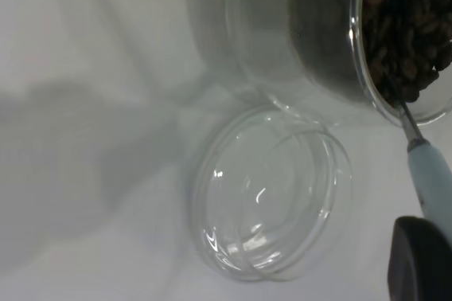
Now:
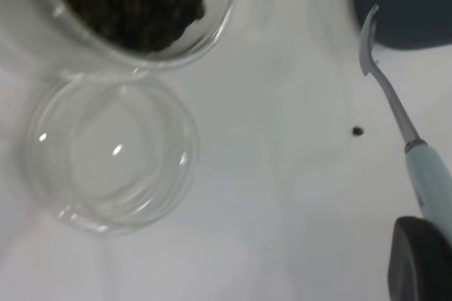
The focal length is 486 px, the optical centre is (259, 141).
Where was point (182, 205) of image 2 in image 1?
[300, 264]
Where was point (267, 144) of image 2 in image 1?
[388, 227]
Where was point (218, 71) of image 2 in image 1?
[372, 140]
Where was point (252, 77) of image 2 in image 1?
[397, 156]
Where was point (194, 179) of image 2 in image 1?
[318, 242]
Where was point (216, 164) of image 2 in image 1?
[340, 232]
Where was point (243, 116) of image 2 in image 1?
[378, 192]
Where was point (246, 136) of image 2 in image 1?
[373, 213]
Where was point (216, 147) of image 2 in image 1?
[346, 215]
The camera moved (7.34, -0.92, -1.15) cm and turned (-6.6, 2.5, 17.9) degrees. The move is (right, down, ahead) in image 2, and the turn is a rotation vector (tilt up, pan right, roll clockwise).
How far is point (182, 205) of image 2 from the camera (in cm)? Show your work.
Match in image 1: (300, 264)
Lens distortion: small
Corrected for the turn = (300, 264) rotated by (6.6, -2.5, -17.9) degrees = (305, 192)
Parallax in x = 305 - 182 = 123 px
Pixels from centre = 305 - 259 = 46 px
Depth = (focal length * move right - pixels from centre * move ahead) / parallax = (486 * 7.34 - 46 * (-1.15)) / 123 = (3567.24 - (-52.9)) / 123 = 3620.14 / 123 = 29.4 cm
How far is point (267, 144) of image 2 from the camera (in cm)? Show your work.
Match in image 1: (388, 227)
Lens distortion: small
Corrected for the turn = (388, 227) rotated by (6.6, -2.5, -17.9) degrees = (376, 131)
Parallax in x = 376 - 267 = 109 px
Pixels from centre = 376 - 259 = 117 px
Depth = (focal length * move right - pixels from centre * move ahead) / parallax = (486 * 7.34 - 117 * (-1.15)) / 109 = (3567.24 - (-134.55)) / 109 = 3701.79 / 109 = 34.0 cm
